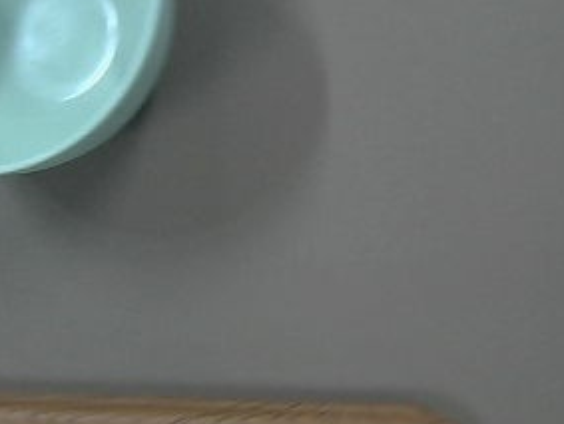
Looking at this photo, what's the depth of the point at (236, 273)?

37 centimetres

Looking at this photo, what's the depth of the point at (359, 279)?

36 centimetres

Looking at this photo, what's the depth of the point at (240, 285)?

37 centimetres

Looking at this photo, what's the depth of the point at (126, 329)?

38 centimetres

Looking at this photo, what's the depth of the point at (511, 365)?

34 centimetres

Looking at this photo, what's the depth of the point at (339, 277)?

36 centimetres

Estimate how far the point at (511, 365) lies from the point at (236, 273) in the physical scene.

11 centimetres

